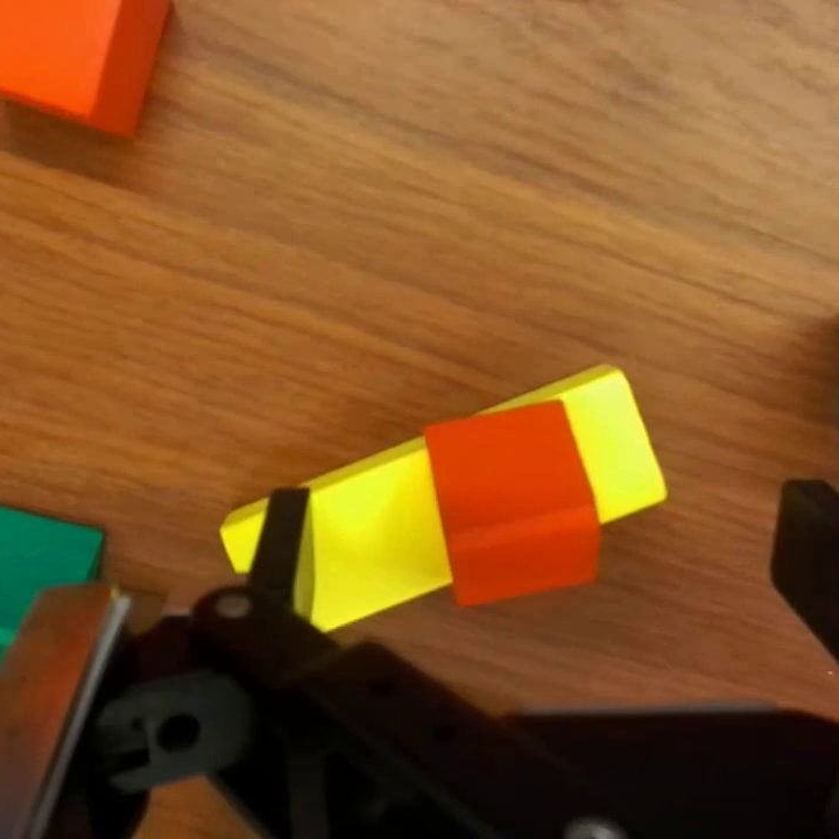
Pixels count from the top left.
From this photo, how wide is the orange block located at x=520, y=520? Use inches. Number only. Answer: 1.1
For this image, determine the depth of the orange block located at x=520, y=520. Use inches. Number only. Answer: 6.3
